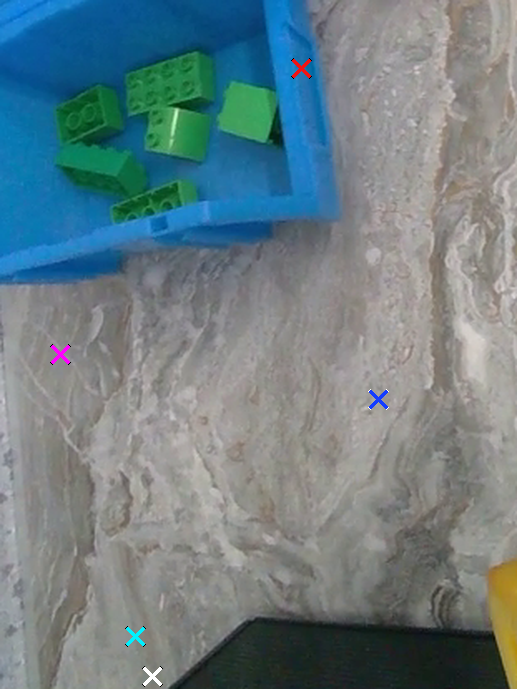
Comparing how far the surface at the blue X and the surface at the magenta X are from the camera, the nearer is the surface at the blue X.
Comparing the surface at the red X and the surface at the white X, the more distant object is the surface at the white X.
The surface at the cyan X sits 526 millimetres from the camera.
